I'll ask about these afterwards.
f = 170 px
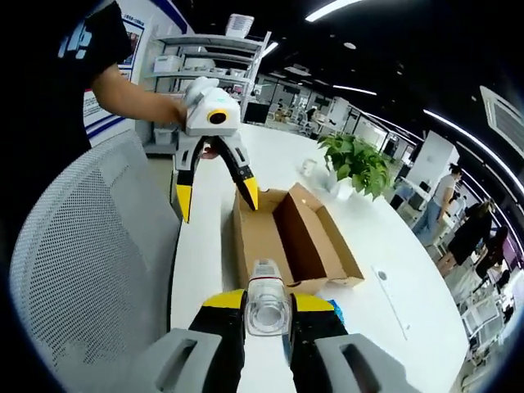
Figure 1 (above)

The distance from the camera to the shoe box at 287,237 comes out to 18.5 in.
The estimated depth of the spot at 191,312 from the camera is 10.2 in.
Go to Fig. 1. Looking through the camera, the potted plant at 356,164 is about 25.2 in away.
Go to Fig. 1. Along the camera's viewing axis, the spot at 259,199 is 19.8 in out.
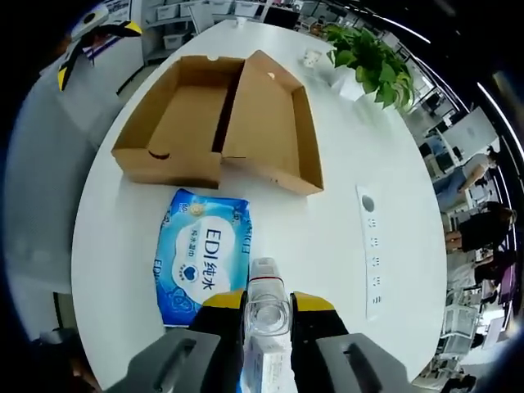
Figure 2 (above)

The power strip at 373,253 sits 12.2 in from the camera.
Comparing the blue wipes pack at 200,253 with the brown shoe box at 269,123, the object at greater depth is the brown shoe box.
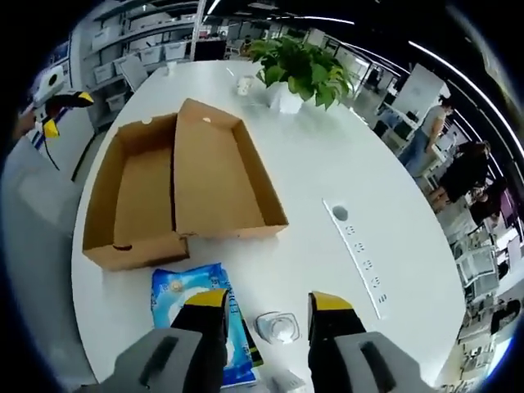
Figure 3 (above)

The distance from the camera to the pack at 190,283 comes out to 7.7 in.
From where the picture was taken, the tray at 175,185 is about 7.9 in away.
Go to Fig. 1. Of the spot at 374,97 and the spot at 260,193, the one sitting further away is the spot at 374,97.
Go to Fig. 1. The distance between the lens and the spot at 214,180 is 24.2 in.
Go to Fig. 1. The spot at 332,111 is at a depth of 205.7 in.
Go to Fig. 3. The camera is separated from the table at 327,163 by 17.8 in.
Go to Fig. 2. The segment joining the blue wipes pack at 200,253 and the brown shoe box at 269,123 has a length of 8.9 in.
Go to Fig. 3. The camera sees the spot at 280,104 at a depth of 21.0 in.
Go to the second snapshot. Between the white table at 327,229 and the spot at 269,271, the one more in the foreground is the spot at 269,271.
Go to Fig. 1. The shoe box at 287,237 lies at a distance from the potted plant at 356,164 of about 17.7 in.
